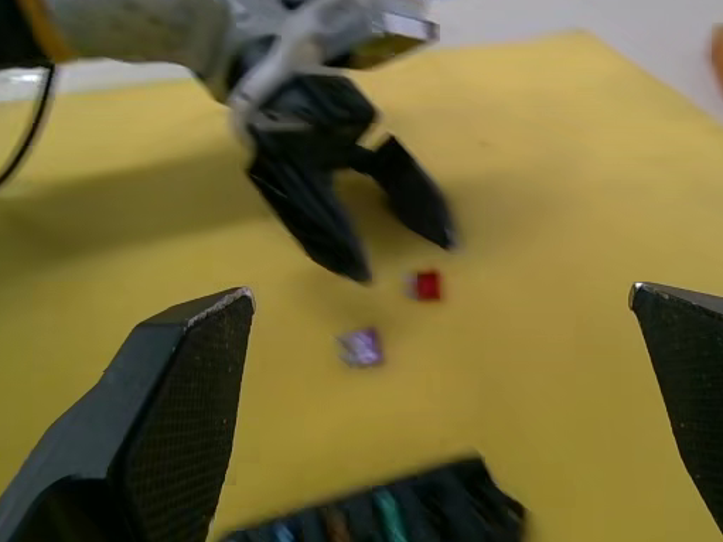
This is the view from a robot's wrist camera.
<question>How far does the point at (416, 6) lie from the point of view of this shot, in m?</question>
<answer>0.259 m</answer>
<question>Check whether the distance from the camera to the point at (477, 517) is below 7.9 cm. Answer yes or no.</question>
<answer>no</answer>
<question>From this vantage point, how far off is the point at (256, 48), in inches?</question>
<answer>11.1 in</answer>
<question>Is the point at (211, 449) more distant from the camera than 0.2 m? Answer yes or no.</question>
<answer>no</answer>
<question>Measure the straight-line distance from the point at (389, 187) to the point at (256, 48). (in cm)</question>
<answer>10.2 cm</answer>
